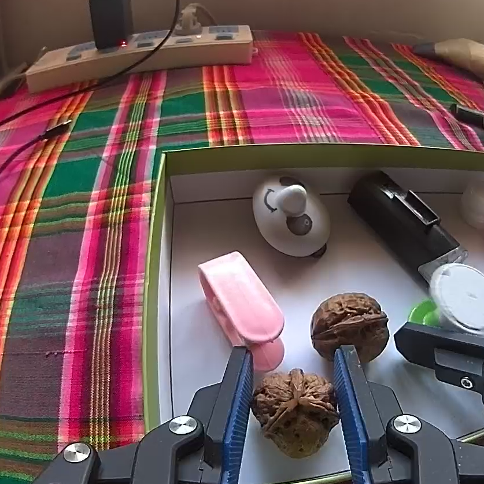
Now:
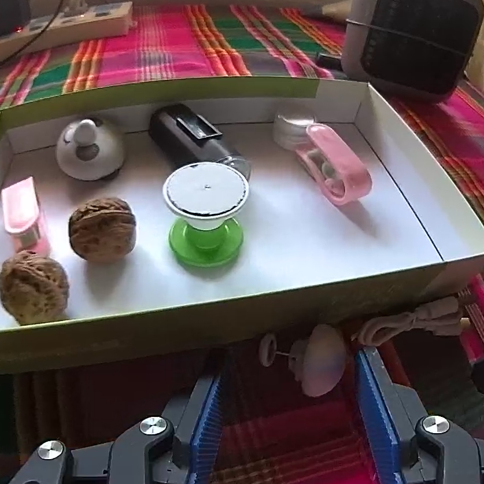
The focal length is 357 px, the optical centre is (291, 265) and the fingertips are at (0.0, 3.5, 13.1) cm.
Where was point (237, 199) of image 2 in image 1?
out of view
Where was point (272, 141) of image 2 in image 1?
[460, 217]
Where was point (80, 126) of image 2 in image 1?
[288, 193]
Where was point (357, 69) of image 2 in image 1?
out of view
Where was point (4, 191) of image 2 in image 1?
[205, 267]
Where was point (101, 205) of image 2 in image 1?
[358, 307]
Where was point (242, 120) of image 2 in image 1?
[427, 190]
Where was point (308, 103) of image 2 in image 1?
out of view
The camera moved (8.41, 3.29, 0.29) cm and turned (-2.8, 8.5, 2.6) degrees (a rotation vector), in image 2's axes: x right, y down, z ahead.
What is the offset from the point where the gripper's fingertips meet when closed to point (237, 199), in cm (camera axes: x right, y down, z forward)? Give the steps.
Match in image 1: out of view, so can't triangulate
Estimated depth ~ 13.3 cm
Right of the camera = (x - centre x) * depth / focal length = (237 - 291) * 13.3 / 357 = -2.0 cm
Down from the camera = (y - centre y) * depth / focal length = (199 - 265) * 13.3 / 357 = -2.5 cm
From the fingertips = (right, down, depth) - fingertips = (-2.0, -2.5, 13.3) - (0.0, 3.5, 13.1) = (-2.0, -6.0, 0.2) cm
Would the fingertips close on that exact spot? no
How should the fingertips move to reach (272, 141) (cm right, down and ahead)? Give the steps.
Match in image 1: (460, 217)
Lens distortion: too large to triangulate
Estimated depth ~ 21.2 cm
Right of the camera ~ -1.2 cm
Down from the camera ~ -7.7 cm
From the fingertips = (right, down, depth) - fingertips = (-1.2, -7.7, 21.2) - (0.0, 3.5, 13.1) = (-1.2, -11.2, 8.1) cm
Would the fingertips close on that exact spot? no
